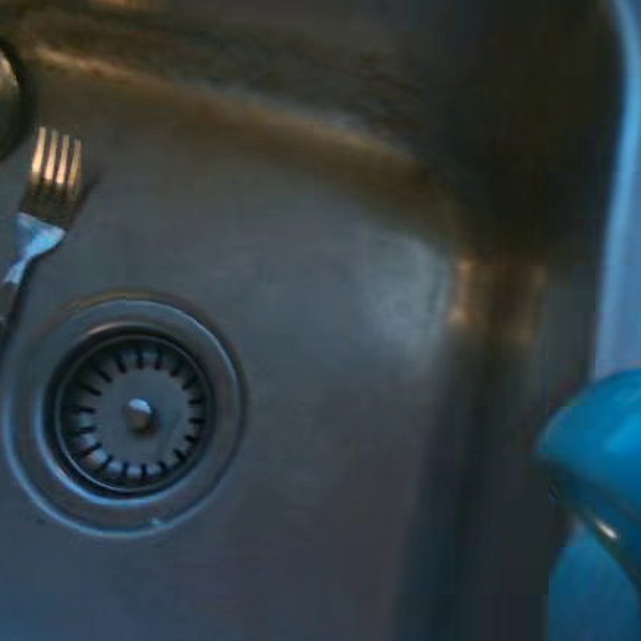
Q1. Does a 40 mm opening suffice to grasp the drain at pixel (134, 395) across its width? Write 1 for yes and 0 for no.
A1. 0

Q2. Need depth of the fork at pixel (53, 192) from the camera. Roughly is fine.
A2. 462 mm

